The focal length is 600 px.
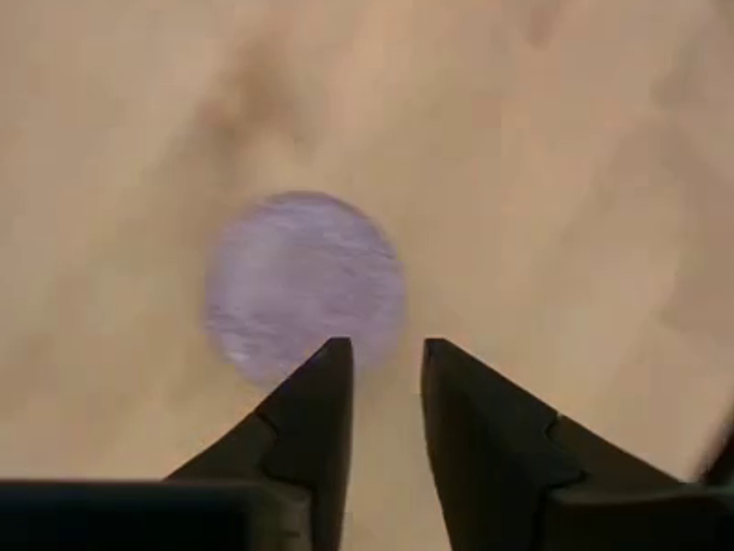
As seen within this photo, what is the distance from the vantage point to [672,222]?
24.2 cm

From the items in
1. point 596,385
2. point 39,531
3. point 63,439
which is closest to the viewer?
point 39,531

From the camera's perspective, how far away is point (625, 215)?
24.0cm

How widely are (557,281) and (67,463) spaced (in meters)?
0.195

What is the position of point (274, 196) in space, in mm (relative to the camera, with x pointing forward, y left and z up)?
(224, 35, 30)

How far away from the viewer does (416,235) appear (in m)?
0.230

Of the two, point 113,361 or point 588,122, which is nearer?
point 113,361

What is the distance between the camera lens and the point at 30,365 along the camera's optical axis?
0.212 m

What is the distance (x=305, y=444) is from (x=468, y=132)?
0.189 m

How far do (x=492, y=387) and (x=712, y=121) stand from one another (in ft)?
0.706

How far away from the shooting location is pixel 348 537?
0.733 feet

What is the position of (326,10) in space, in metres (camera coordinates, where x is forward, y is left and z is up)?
(0.229, 0.016, 0.103)

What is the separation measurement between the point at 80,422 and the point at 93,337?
0.102 feet

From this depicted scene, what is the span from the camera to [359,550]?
22.4cm

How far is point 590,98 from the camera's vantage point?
0.786ft

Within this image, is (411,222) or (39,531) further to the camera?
(411,222)

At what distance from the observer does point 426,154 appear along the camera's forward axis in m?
0.231

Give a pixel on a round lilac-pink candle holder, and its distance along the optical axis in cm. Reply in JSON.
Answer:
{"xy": [300, 283], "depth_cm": 18.7}
